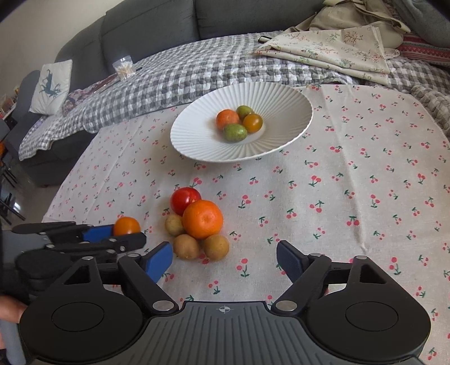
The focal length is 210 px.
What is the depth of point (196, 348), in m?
0.040
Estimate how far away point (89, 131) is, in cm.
54.8
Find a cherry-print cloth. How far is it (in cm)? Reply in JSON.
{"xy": [363, 184], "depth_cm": 21.1}
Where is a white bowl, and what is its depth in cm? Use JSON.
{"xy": [285, 109], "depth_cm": 30.3}
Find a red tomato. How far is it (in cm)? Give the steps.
Location: (183, 196)
Edge pixels: (171, 209), (195, 189)
Size in pixels = sqrt((195 - 171)^2 + (209 - 189)^2) = 31 px
True size: about 3.6 cm
Depth = focal length * true size / size in pixels = 210 * 3.6 / 31 = 24.4 cm
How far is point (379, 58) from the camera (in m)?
0.291
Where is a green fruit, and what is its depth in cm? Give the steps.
Location: (233, 132)
Edge pixels: (223, 132), (247, 132)
Size in pixels = 247 - 223 = 24 px
True size: about 3.4 cm
Depth = focal length * true size / size in pixels = 210 * 3.4 / 24 = 29.8 cm
